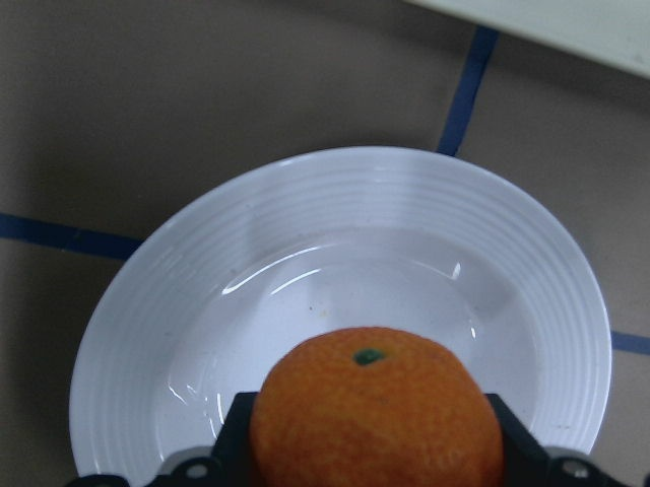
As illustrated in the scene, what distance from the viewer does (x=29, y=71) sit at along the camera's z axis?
17.1 centimetres

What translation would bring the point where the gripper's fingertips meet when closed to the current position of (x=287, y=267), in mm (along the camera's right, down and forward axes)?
(-28, -49, 25)

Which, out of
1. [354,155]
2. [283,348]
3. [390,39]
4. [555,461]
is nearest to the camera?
[555,461]

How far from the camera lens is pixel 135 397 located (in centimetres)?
18.2

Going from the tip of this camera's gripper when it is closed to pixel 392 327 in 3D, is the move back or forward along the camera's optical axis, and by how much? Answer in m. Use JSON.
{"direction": "forward", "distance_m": 0.054}

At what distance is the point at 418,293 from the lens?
20.8cm

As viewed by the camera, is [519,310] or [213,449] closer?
[213,449]

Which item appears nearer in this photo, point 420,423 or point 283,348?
point 420,423

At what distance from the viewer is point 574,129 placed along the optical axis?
0.689 feet

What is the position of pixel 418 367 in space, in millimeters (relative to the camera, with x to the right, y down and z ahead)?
(26, 34, 132)

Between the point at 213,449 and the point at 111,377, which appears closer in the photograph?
the point at 213,449

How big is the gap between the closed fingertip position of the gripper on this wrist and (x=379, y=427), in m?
0.049

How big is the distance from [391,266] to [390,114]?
0.208 feet

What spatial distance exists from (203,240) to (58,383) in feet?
0.342

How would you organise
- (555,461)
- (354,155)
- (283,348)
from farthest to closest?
(283,348) > (354,155) > (555,461)

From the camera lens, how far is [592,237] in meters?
0.227

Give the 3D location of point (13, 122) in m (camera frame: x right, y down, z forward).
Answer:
(-0.117, -0.046, 0.175)

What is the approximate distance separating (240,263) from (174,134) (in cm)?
5.8

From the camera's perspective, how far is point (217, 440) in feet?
0.401

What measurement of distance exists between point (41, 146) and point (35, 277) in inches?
2.10

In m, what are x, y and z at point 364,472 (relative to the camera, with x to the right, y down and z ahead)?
(0.008, 0.052, 0.107)

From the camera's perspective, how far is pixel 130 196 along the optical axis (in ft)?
0.620

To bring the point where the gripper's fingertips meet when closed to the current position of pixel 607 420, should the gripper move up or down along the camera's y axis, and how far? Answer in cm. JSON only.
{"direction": "down", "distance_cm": 4.1}

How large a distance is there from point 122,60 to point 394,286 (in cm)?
14.0

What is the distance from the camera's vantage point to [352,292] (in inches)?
8.04

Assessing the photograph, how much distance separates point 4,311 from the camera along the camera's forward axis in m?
0.194

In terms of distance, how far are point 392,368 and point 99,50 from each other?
15.3 centimetres
